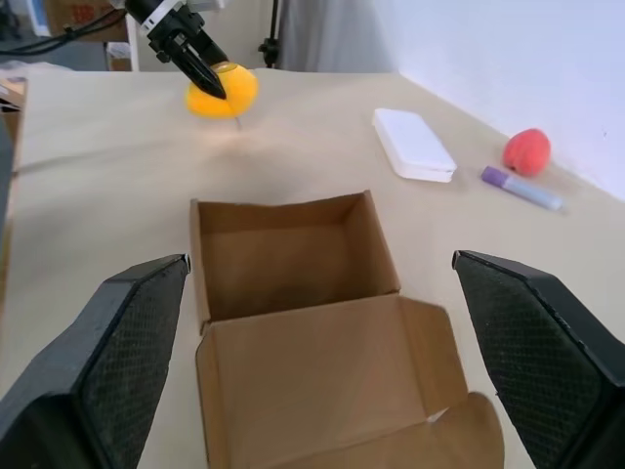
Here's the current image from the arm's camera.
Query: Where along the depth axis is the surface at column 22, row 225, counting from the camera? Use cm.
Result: 35.5
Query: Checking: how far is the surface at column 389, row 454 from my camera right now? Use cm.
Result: 24.1
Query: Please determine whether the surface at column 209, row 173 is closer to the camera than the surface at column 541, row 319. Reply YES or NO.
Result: NO.
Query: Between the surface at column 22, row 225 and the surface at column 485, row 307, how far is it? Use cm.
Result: 40.7
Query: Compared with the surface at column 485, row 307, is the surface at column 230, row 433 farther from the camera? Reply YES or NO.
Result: YES.
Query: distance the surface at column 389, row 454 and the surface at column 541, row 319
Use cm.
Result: 21.3
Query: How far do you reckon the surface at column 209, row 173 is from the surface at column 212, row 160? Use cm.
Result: 3.0
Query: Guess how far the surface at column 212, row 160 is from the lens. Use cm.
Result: 47.9
